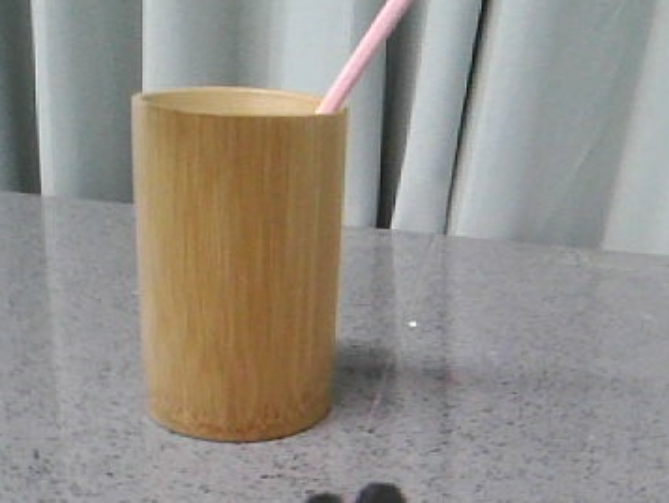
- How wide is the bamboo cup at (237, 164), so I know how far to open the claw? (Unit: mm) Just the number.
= 76
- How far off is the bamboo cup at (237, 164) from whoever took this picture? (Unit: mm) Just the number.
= 322
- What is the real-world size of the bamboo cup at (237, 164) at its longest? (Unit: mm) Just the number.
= 147
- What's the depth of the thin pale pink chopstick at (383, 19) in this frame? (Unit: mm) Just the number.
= 335
